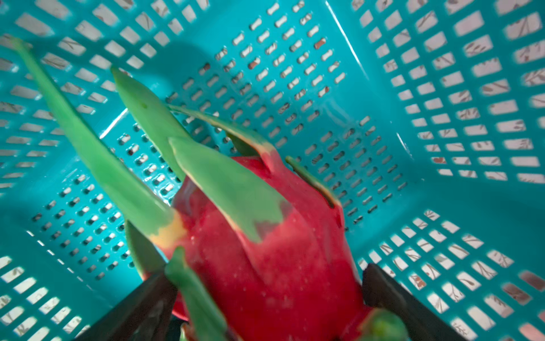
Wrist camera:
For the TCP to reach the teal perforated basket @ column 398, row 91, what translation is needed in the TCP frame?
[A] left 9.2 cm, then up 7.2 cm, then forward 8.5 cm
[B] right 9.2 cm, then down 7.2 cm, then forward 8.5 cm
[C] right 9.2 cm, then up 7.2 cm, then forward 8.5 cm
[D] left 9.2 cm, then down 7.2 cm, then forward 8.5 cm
C
